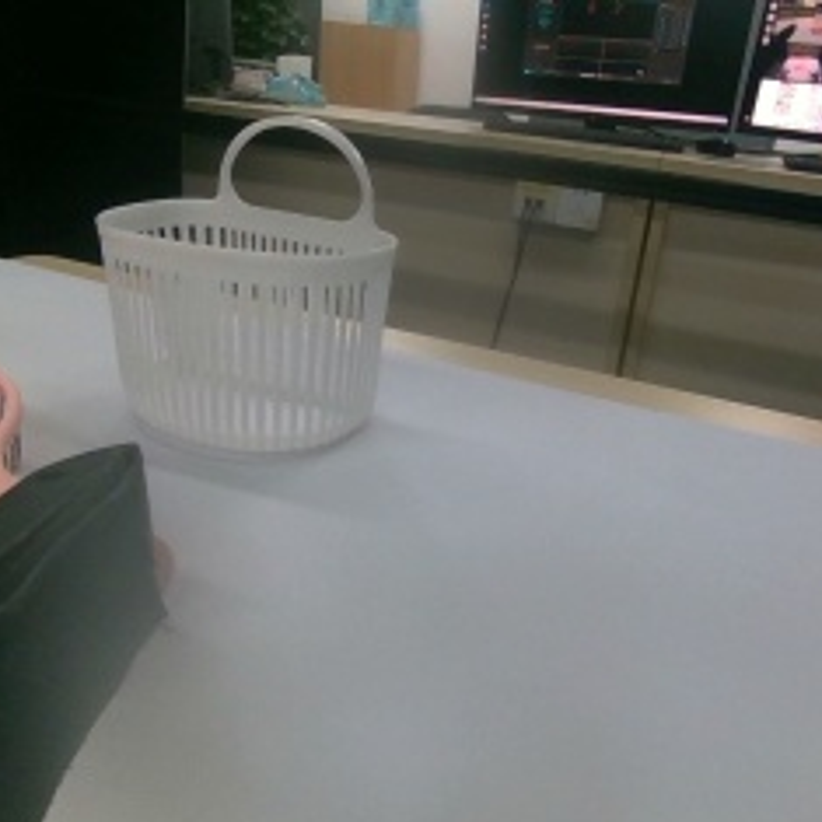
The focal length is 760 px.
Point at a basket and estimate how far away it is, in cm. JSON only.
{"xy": [250, 288], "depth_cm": 30.9}
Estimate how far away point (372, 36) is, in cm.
258.3
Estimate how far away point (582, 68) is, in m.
1.712
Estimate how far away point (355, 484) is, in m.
0.333
